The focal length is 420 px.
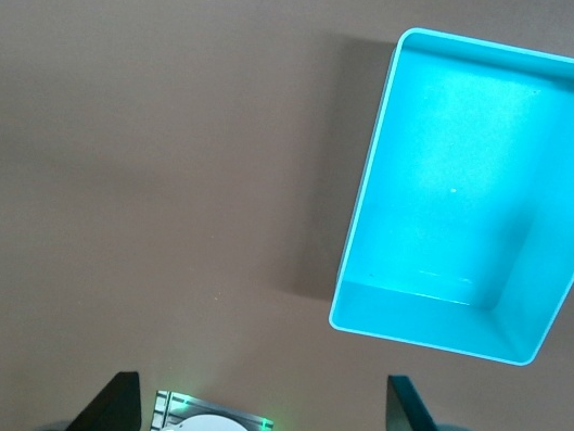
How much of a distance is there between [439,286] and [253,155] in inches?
11.81

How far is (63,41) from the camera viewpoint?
19.78 inches

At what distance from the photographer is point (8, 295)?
0.641 metres

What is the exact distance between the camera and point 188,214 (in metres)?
0.562

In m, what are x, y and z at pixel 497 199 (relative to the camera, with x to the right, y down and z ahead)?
(0.258, -0.020, 0.508)

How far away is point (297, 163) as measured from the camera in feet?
1.716

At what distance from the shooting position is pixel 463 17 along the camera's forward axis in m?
0.450

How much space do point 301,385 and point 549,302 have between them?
0.372 metres

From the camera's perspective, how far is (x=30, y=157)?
55.7 cm

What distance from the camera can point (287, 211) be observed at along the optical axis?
1.791ft

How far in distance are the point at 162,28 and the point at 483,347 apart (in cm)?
52.0

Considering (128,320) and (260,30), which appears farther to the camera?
(128,320)

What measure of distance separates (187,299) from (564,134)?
20.78 inches

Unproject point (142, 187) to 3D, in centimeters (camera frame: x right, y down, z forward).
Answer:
(-18.9, -3.7, 55.6)

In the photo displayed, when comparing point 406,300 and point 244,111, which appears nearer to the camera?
point 244,111

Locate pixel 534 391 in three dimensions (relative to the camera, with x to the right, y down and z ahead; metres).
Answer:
(0.368, 0.262, 0.602)

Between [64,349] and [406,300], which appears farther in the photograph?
[64,349]

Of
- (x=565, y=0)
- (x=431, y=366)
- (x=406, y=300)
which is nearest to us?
(x=565, y=0)

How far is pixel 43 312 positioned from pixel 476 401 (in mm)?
678

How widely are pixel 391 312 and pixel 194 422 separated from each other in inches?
14.94

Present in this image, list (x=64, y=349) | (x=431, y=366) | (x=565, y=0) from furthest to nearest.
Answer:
(x=64, y=349)
(x=431, y=366)
(x=565, y=0)

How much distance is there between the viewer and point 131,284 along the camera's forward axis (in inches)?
24.05

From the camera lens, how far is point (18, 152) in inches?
21.92
